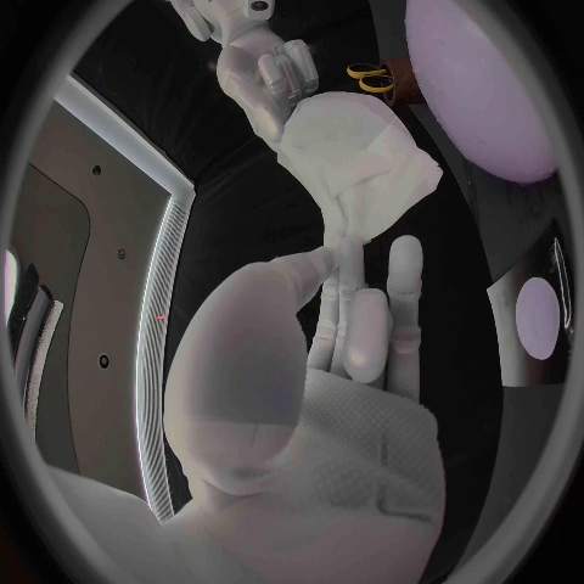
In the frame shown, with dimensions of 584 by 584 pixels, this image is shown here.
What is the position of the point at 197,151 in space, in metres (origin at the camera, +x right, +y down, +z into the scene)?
(-0.795, -0.941, 1.045)

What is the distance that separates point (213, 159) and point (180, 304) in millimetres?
988

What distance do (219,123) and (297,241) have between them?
97.9 cm

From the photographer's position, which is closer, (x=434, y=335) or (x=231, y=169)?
(x=434, y=335)

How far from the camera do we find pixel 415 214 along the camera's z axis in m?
0.501

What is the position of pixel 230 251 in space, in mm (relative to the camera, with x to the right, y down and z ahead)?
(-376, -201, 932)

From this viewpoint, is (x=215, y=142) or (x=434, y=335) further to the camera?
(x=215, y=142)

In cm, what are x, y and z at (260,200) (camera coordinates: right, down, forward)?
(-19.0, -43.0, 88.9)

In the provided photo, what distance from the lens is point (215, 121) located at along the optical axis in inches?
34.17

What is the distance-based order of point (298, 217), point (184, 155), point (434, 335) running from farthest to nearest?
point (184, 155) → point (298, 217) → point (434, 335)

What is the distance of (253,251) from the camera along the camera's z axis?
0.850 metres

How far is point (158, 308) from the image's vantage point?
1051mm

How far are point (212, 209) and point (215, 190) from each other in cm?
15.3

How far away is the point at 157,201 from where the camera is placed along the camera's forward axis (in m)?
1.000

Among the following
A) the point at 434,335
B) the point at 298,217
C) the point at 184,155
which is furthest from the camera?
the point at 184,155

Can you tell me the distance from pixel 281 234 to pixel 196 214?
0.942 meters

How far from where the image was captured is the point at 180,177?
115.3 cm

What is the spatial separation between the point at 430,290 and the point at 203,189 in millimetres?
1674

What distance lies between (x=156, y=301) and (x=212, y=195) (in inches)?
31.74

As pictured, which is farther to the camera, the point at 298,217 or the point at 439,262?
the point at 298,217

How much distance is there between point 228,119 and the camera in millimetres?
876

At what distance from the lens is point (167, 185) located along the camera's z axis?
1056mm

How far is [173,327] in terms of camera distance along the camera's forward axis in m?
1.102
